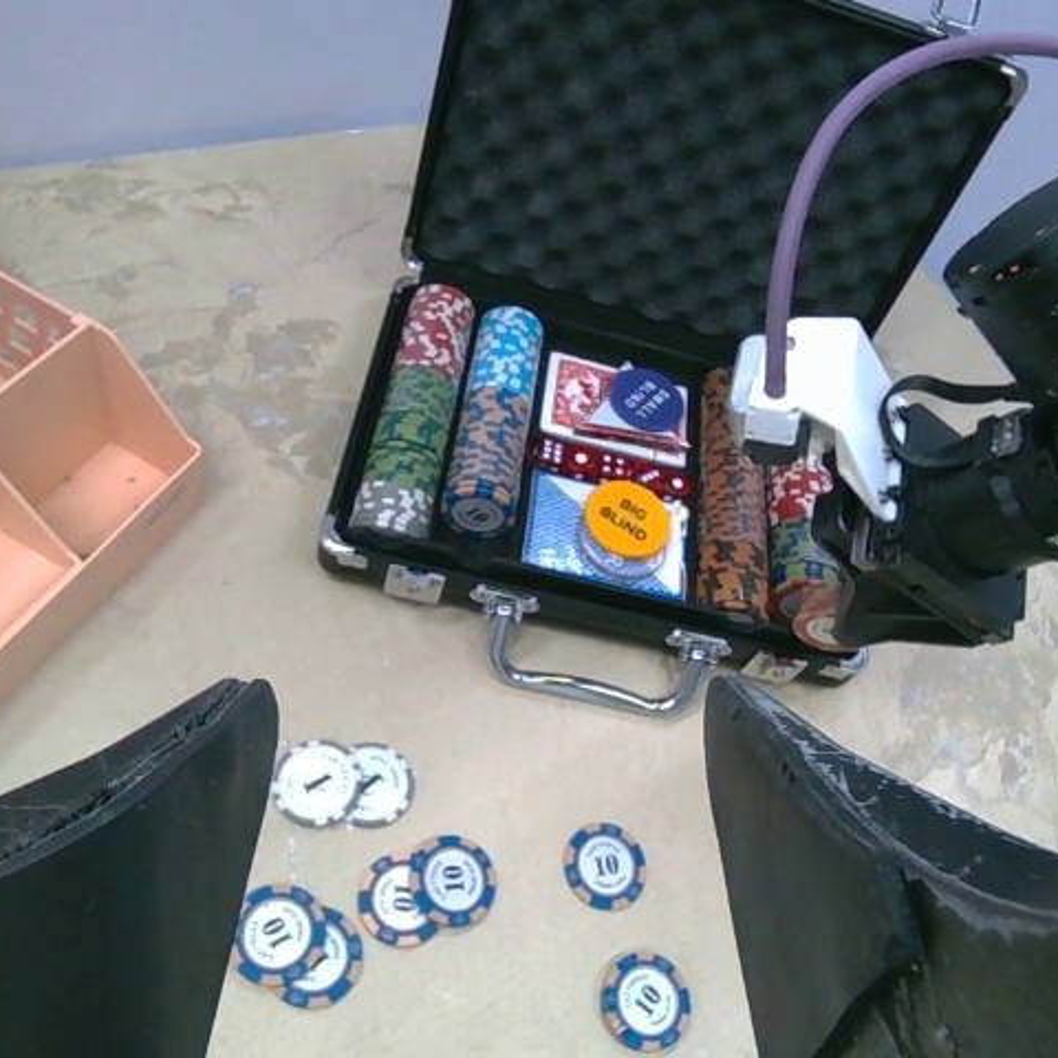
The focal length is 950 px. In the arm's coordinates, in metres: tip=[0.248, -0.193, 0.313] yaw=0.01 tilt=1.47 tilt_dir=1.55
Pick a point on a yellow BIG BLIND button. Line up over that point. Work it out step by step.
Yellow BIG BLIND button: pixel (629, 519)
Going straight down, the gripper lands at: (337, 1027)
Gap right in the picture: about 0.123 m
Gap up in the picture: about 0.247 m
Picture right, in the arm's axes = (cos(yaw), sin(yaw)) = (cos(0.01), sin(0.01)) = (1.000, 0.010)
Picture up, in the arm's axes = (-sin(yaw), cos(yaw)) = (-0.010, 1.000)
Move = gap right * picture right + gap up * picture up = 0.123 * (1.000, 0.010) + 0.247 * (-0.010, 1.000) = (0.121, 0.248) m
Goal = tip + move = (0.248, -0.193) + (0.121, 0.248) = (0.369, 0.055) m
Length of the move = sqrt(0.121^2 + 0.248^2) = 0.276 m
Lined up already (within 0.02 m)? 0.276 >= 0.02, so no
